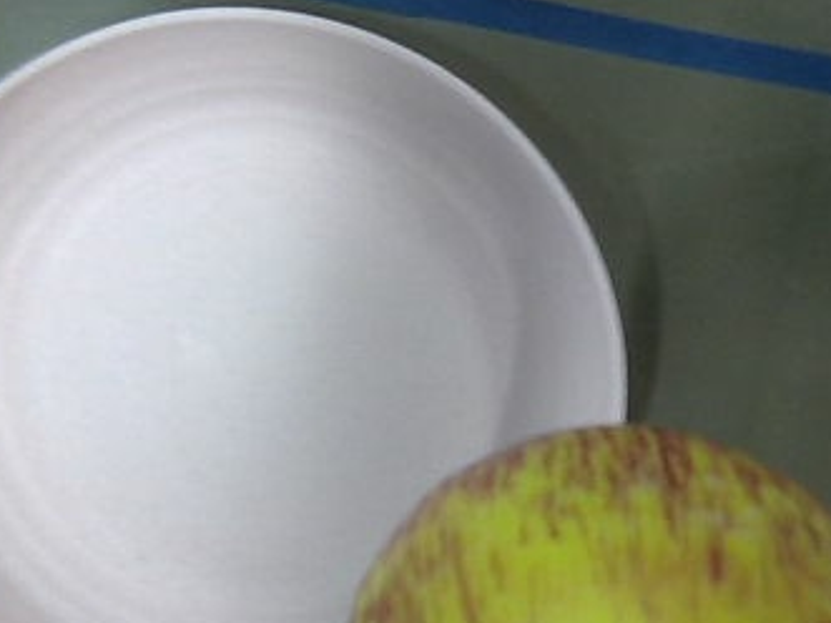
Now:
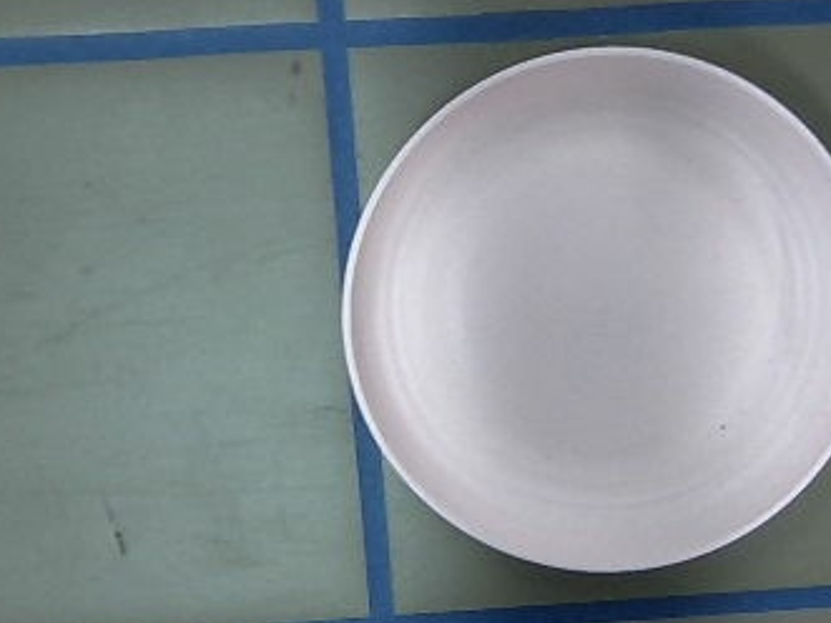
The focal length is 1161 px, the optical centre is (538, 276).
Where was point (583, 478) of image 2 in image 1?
[184, 597]
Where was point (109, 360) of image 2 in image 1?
out of view
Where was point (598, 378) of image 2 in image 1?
[233, 466]
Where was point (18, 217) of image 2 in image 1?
out of view
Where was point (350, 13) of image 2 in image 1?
out of view
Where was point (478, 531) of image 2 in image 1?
out of view
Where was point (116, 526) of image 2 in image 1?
out of view
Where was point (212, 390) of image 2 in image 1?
out of view
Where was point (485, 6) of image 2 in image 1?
out of view
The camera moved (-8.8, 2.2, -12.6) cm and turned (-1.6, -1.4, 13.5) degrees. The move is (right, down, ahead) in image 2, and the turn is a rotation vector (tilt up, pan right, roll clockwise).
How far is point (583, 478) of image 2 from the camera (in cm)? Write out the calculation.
Match in image 1: (184, 597)
Lens distortion: small
Corrected for the turn = (184, 597) rotated by (1.6, 1.4, -13.5) degrees = (297, 630)
Disparity in x = 297 - 583 = -286 px
Pixels from centre = 297 - 538 = -241 px
Depth = (focal length * move right - pixels from centre * move ahead) / disparity = (1161 * (-8.8) - (-241) * (-12.6)) / (-286) = (-10216.8 - 3036.6) / (-286) = -13253.4 / (-286) = 46.3 cm
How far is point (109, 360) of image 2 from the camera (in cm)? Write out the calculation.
Match in image 1: out of view, so can't triangulate
Depth by eye ≈ 45.2 cm
